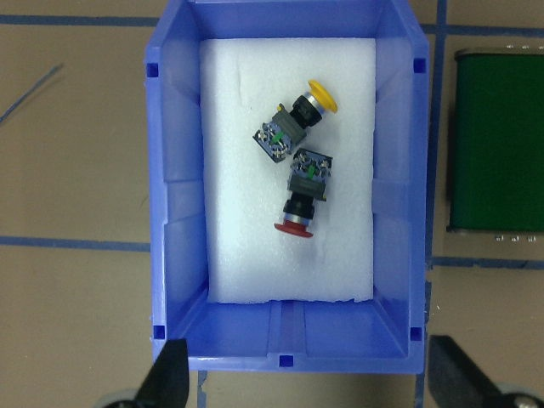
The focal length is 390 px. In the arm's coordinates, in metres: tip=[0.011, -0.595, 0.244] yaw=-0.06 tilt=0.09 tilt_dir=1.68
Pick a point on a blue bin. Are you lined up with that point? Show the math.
Blue bin: pixel (372, 336)
Going straight down, the gripper lands at: (292, 258)
Error right in the image ≈ 0.062 m
Error up in the image ≈ -0.054 m
Image right, in the arm's axes = (cos(yaw), sin(yaw)) = (cos(-0.06), sin(-0.06)) = (0.998, -0.060)
Image up, in the arm's axes = (-sin(yaw), cos(yaw)) = (0.060, 0.998)
Move = error right × image right + error up × image up = 0.062 × (0.998, -0.060) + (-0.054) × (0.060, 0.998) = (0.059, -0.058) m
Target = tip + move = (0.011, -0.595) + (0.059, -0.058) = (0.070, -0.653) m
Distance to move = √(0.059² + (-0.058)²) = 0.083 m
Lined up (within 0.02 m)? 0.083 ≥ 0.02, so no
